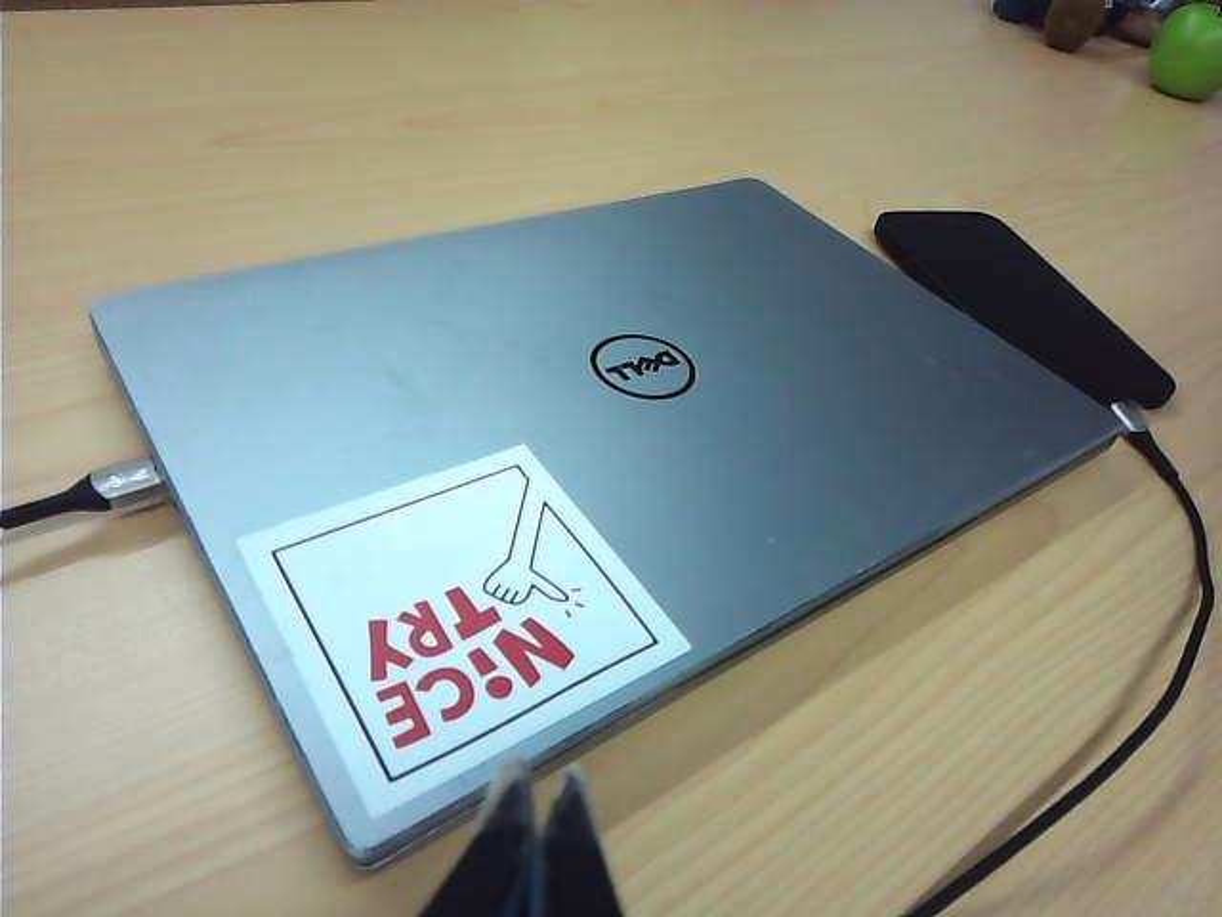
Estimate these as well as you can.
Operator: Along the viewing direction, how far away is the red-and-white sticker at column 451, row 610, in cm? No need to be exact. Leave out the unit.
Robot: 23
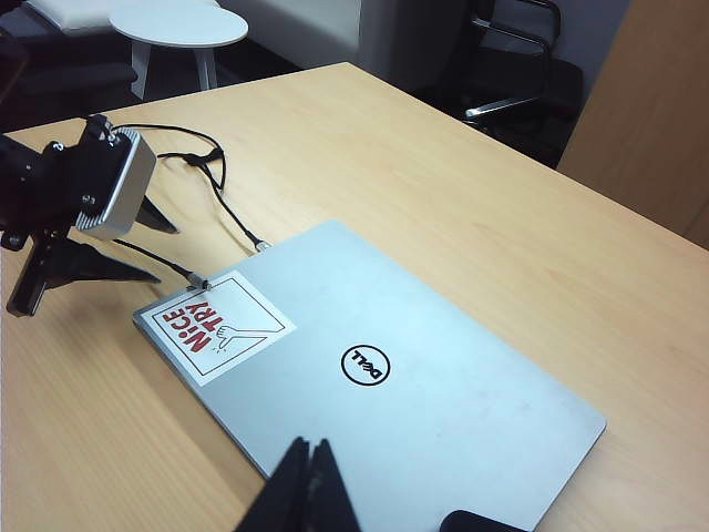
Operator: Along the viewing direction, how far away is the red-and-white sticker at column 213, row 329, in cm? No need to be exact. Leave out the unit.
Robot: 41
